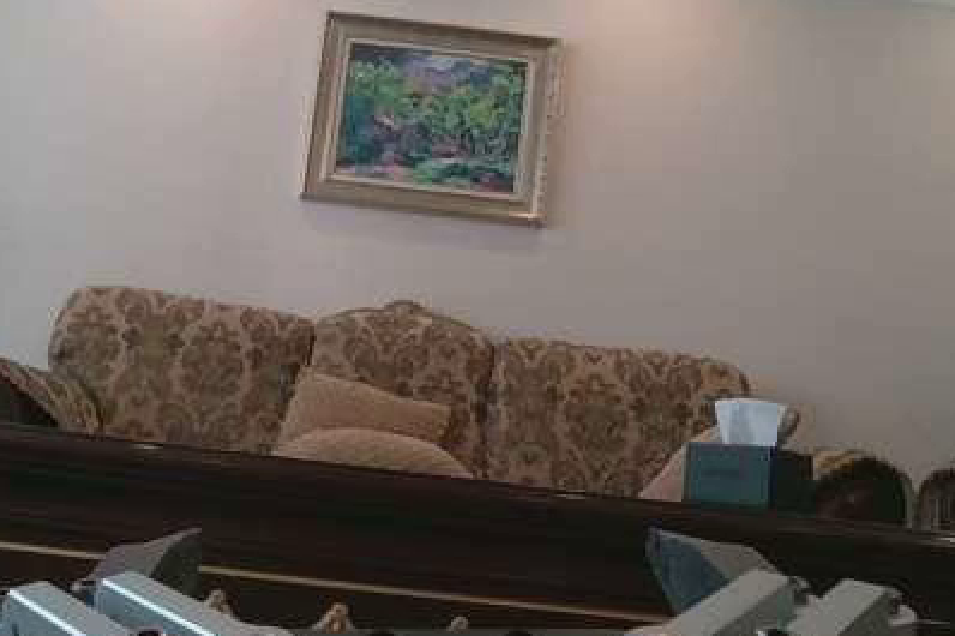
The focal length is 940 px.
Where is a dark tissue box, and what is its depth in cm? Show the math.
Position in the image: (725, 476)
Endpoints: (688, 471), (812, 482)
Size in pixels = √((812 − 688)² + (482 − 471)²) = 124 px
Real size ≈ 15.9 cm
Depth = focal length × real size ÷ size in pixels = 940 × 15.9 ÷ 124 = 120.5 cm
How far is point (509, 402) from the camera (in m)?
2.784
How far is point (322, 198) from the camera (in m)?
3.194
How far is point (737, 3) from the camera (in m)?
3.325
